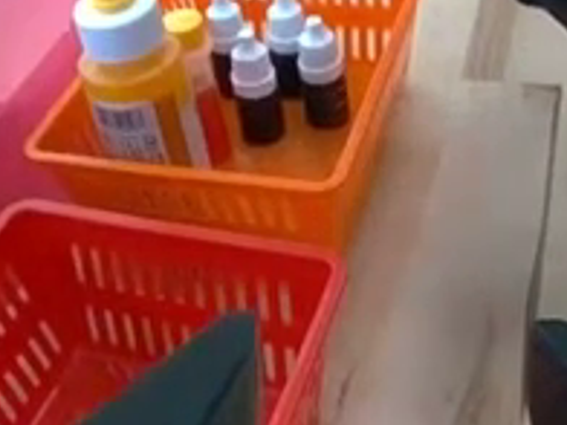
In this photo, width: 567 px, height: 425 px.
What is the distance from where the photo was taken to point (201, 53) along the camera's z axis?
35.1 centimetres

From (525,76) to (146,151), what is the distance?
7.04 inches

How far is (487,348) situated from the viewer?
0.999 ft

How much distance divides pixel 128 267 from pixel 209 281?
2.8cm

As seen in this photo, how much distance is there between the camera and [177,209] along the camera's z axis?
31.0 centimetres

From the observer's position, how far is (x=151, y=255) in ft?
0.937

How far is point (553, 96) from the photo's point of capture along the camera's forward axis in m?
0.392

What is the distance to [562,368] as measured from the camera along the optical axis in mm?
92

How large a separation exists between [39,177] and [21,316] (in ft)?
0.164

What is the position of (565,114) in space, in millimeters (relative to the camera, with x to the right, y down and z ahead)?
(117, -41, 383)

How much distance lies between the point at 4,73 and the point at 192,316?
0.636 feet

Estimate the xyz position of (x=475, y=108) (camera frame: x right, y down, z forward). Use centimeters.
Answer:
(8.1, -4.4, 39.3)

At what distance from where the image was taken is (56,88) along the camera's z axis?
0.337 meters

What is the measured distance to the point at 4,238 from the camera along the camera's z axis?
291 mm

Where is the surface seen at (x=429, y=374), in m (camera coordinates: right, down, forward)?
(0.047, 0.052, 0.300)

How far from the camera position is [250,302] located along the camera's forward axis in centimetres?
28.2

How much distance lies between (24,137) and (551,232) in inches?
7.44
